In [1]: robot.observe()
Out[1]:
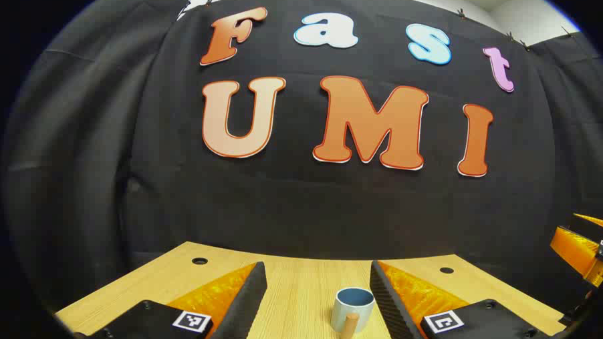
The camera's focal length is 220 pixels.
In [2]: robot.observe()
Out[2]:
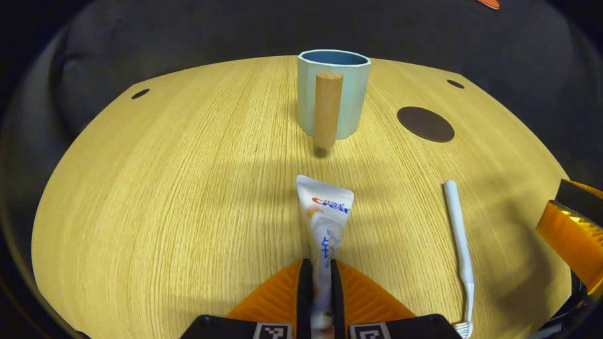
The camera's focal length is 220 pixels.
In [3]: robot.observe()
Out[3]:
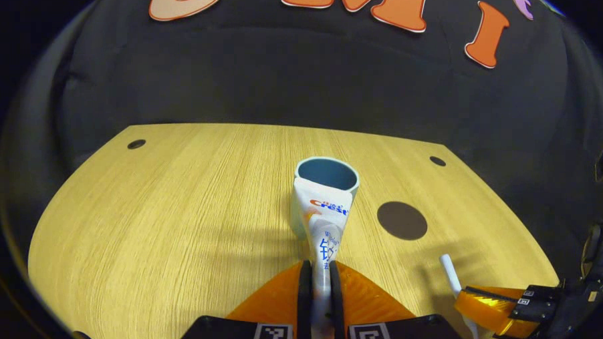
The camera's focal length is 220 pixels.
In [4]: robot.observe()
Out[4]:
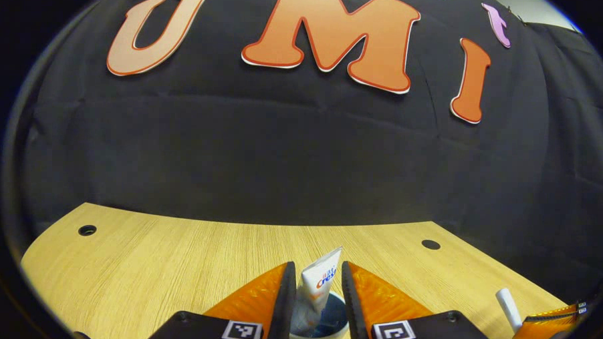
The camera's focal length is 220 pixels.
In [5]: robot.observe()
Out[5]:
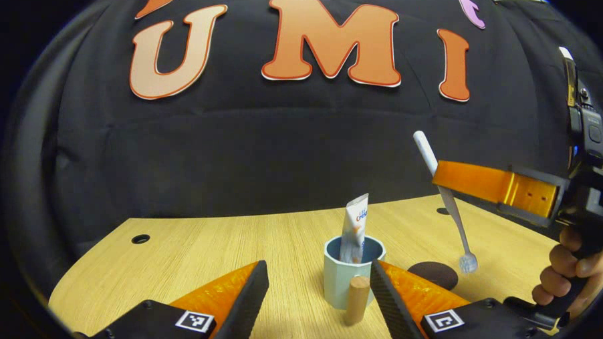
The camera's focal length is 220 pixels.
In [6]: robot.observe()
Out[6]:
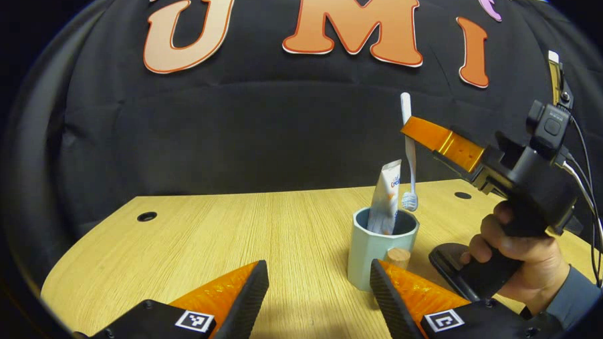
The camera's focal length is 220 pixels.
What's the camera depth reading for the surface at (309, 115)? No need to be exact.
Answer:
15 in.
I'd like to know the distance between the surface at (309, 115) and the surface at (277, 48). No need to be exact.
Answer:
6 in.
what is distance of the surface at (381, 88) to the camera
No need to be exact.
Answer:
15 in.
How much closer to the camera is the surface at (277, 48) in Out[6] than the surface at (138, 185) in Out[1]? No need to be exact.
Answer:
10 in.
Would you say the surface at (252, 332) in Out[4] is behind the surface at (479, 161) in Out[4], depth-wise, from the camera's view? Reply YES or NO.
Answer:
NO.
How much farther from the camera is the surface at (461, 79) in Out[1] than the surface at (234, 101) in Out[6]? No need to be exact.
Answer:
9 in.
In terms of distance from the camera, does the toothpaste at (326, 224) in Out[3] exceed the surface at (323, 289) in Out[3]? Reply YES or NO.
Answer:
YES.
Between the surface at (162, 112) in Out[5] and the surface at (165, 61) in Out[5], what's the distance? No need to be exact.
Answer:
5 in.
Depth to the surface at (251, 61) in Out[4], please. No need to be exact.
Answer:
11 in.
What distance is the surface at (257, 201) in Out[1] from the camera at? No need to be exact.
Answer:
23 in.
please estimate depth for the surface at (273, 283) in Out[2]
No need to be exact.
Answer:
4 in.
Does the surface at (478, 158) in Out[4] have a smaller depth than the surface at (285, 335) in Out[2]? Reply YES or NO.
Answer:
NO.
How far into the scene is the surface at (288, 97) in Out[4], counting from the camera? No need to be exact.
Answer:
13 in.
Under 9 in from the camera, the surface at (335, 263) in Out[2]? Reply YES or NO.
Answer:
YES.
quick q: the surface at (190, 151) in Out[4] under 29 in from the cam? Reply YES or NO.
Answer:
YES.
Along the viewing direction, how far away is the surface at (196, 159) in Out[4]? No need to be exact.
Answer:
13 in.
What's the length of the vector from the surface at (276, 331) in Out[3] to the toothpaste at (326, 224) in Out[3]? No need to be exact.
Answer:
4 in.
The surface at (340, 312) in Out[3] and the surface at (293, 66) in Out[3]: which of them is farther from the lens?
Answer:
The surface at (293, 66) in Out[3].
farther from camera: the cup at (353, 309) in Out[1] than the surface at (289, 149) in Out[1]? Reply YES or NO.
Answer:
NO.
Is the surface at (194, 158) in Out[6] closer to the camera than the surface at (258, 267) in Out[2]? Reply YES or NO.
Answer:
NO.
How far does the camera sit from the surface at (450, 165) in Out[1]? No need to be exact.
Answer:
22 in.
